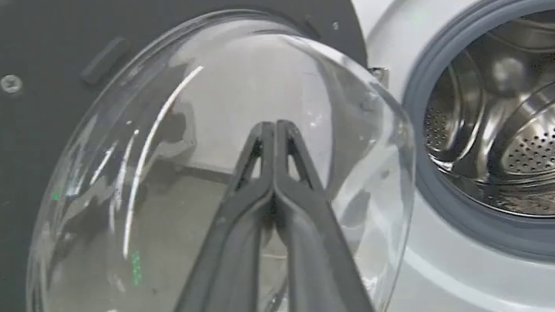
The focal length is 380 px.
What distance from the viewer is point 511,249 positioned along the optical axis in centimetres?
48.7

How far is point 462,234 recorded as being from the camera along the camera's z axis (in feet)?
1.67

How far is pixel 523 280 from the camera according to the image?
1.617ft

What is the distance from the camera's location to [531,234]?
47.7 cm

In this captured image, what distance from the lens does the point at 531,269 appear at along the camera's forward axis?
0.48 m

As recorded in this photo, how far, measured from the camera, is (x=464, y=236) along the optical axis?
19.97 inches

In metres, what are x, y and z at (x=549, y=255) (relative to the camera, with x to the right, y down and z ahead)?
(0.339, 0.125, 0.470)

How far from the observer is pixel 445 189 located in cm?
49.6

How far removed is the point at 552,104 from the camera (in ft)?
2.07

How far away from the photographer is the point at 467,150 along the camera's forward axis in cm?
75.4
